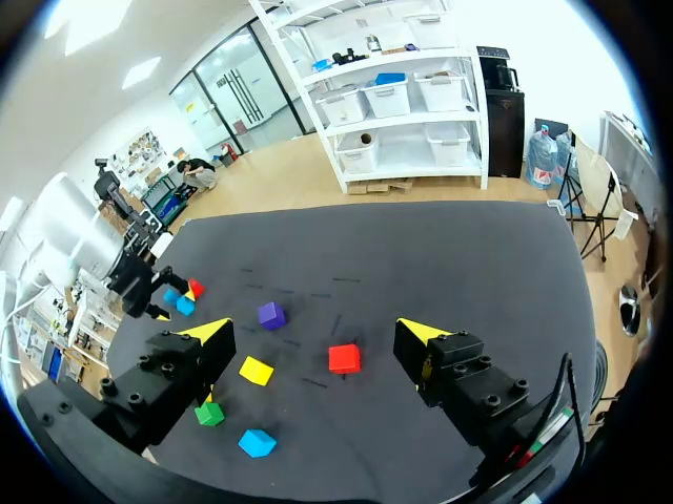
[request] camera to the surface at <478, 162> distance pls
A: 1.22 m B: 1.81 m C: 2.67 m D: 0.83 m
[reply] A
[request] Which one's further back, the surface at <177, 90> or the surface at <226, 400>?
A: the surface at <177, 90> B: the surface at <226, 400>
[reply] A
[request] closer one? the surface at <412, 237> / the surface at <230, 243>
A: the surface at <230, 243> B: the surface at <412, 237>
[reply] B
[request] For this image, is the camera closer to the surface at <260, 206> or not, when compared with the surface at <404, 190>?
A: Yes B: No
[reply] B
